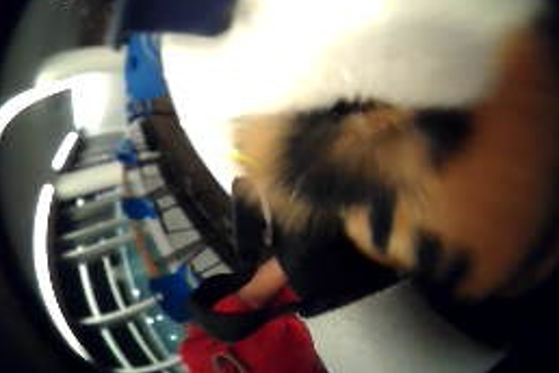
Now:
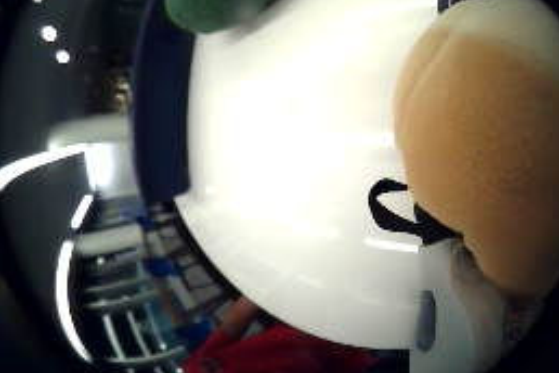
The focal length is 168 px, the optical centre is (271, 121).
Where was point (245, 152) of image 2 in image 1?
out of view
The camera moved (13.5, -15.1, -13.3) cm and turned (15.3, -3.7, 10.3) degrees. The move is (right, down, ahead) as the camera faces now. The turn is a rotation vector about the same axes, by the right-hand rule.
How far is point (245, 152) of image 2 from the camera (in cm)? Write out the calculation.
In image 1: out of view, so can't triangulate
Depth by eye ≈ 17.0 cm
